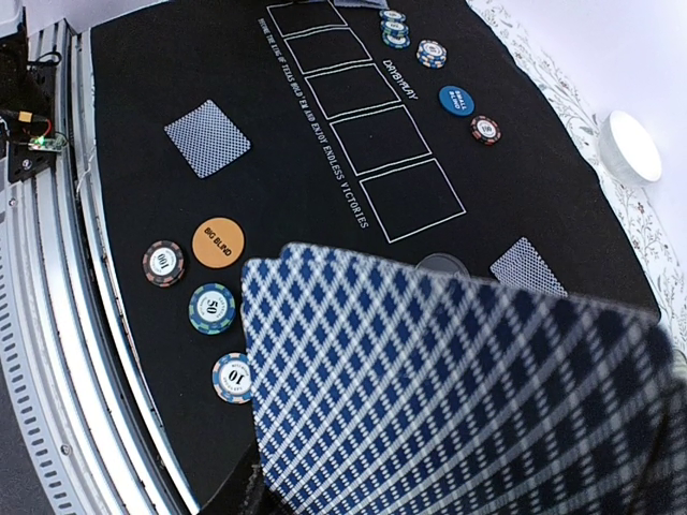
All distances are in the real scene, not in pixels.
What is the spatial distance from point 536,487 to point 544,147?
489 millimetres

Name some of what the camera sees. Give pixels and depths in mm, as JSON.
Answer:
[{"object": "blue-backed card", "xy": [451, 398], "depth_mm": 44}]

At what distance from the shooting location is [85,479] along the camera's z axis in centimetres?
23.2

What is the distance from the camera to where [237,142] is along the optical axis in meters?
0.354

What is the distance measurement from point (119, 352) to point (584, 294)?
0.499 m

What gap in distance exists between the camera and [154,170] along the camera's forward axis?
0.332m

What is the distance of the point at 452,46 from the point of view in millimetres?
459

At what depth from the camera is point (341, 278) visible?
49 millimetres

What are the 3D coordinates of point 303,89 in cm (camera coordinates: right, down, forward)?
(-4.9, -19.0, 39.0)

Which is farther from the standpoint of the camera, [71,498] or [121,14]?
[121,14]

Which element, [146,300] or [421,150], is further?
[421,150]

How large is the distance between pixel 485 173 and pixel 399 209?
12.3 centimetres

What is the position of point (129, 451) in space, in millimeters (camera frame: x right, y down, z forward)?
(-191, 173, 252)

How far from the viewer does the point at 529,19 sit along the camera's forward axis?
510mm

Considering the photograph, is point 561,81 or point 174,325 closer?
point 174,325

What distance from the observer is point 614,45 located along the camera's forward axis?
1.285ft

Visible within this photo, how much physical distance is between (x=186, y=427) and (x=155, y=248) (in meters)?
0.161

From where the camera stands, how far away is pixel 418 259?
0.348 metres
